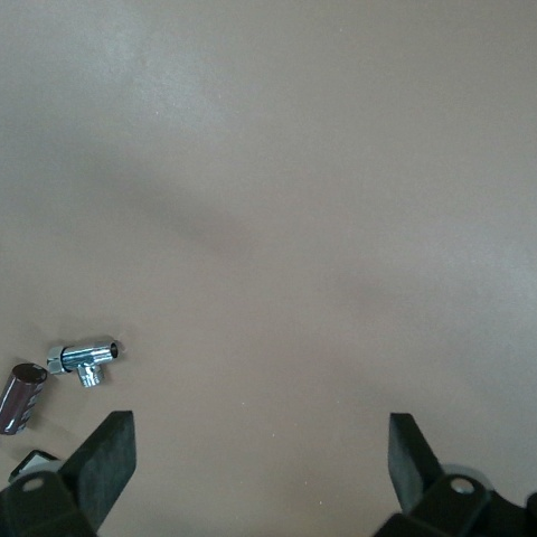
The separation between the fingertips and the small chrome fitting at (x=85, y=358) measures 11 inches.
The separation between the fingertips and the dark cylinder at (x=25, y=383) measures 13 inches.
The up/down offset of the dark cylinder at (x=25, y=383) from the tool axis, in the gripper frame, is 2 inches down.
